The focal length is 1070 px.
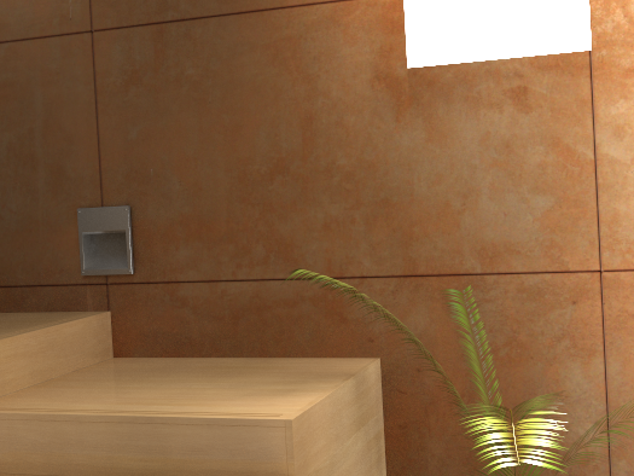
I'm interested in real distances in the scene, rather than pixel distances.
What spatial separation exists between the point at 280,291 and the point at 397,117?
0.75 metres

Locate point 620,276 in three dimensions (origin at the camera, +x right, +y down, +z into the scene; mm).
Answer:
(974, 122, 3545)

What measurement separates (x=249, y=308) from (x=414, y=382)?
0.65 meters

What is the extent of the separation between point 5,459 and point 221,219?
1.24 meters

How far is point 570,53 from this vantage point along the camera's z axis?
3546 mm

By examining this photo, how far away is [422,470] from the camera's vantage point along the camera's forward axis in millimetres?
3769

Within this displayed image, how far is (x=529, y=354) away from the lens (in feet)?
11.9

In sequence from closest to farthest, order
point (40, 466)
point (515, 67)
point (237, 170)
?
point (40, 466) < point (515, 67) < point (237, 170)

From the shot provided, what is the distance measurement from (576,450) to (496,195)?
88 centimetres

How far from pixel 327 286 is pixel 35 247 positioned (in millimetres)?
1204

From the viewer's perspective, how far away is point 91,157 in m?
4.07

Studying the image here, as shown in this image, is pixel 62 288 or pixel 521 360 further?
pixel 62 288

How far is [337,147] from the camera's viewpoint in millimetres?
3789

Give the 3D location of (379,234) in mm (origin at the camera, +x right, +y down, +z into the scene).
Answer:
(217, -11, 3764)

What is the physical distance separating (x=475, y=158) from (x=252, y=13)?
954 millimetres

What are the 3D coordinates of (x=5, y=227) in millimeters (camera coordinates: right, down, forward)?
(-1244, -41, 4198)

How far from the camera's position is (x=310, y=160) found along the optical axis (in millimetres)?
3818

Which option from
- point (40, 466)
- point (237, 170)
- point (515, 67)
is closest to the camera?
point (40, 466)

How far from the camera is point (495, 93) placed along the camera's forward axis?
362 cm

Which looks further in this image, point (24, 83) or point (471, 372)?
point (24, 83)

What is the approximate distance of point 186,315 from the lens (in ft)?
13.1

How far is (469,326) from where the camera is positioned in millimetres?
3516

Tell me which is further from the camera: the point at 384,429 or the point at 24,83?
the point at 24,83
